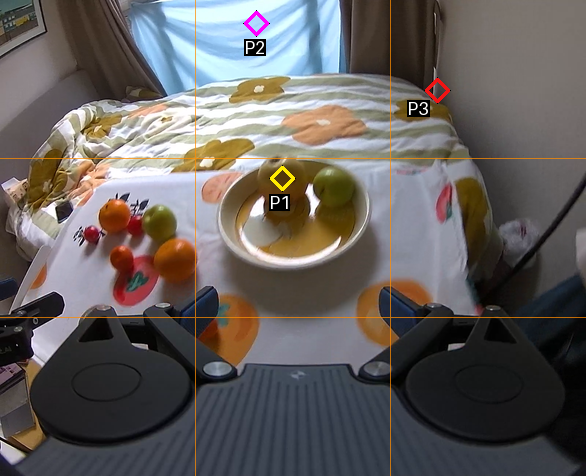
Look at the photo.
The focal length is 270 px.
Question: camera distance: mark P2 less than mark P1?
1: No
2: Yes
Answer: 1

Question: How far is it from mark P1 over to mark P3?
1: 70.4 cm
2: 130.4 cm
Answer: 2

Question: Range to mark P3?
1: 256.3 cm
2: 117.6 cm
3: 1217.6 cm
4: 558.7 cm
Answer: 2

